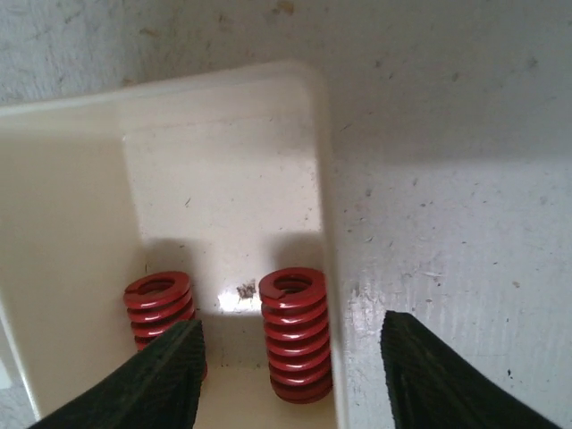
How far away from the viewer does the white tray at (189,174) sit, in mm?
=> 160mm
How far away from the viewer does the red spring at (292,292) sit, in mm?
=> 149mm
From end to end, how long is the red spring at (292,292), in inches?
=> 2.3in
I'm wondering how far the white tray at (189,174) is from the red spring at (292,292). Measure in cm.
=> 7.1cm
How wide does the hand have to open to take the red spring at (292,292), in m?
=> 0.027m
